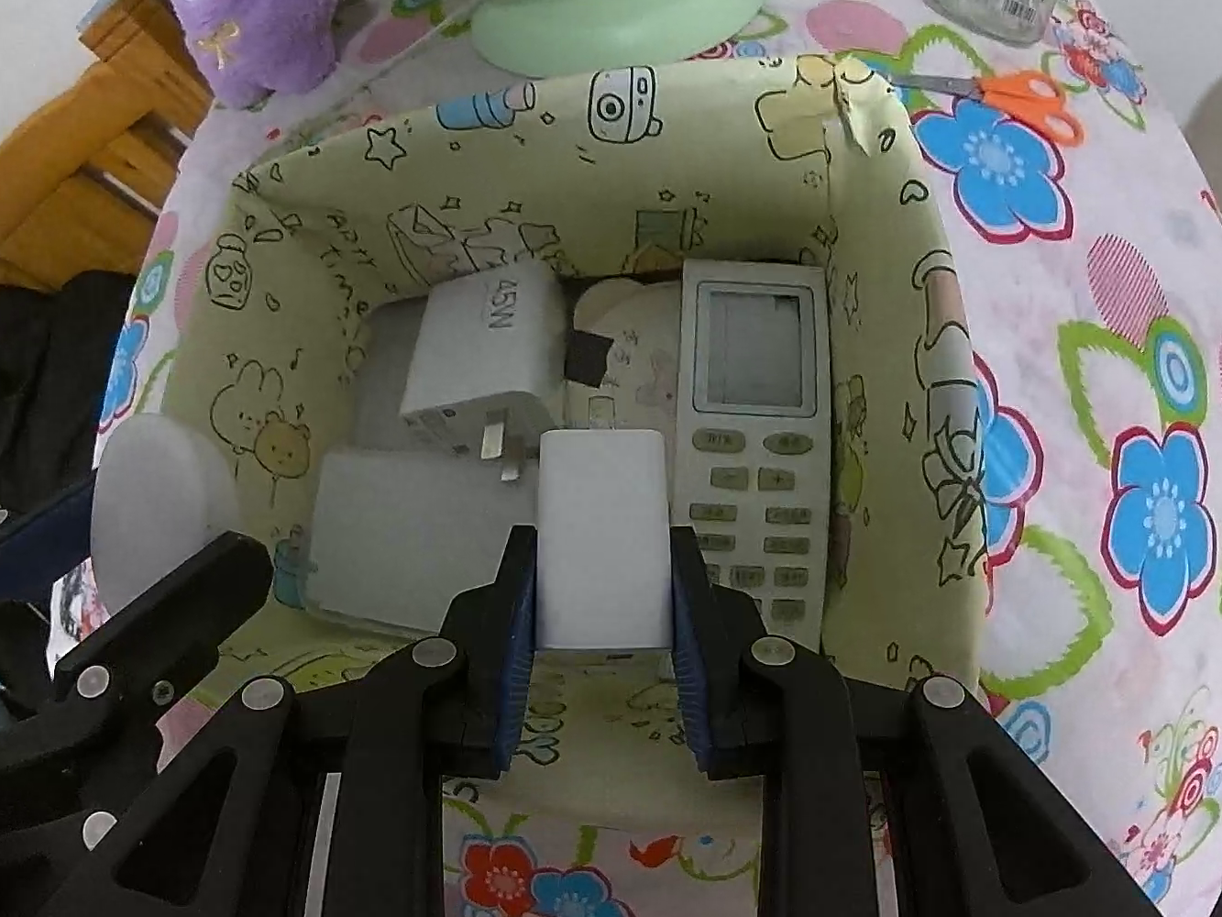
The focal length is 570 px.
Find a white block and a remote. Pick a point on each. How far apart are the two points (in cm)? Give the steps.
White block: pixel (602, 535), depth: about 10.4 cm
Remote: pixel (755, 417), depth: about 14.9 cm
Offset across the image: about 4.6 cm
Depth offset = 14.9 - 10.4 = 4.5 cm
Straight-line distance = sqrt(offset across the image^2 + depth offset^2) = sqrt(4.6^2 + 4.5^2) = 6.4 cm
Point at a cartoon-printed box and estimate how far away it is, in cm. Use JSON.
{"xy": [879, 215], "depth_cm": 10.9}
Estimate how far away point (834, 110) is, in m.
0.112
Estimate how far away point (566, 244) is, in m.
0.172
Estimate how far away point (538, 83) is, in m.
0.122
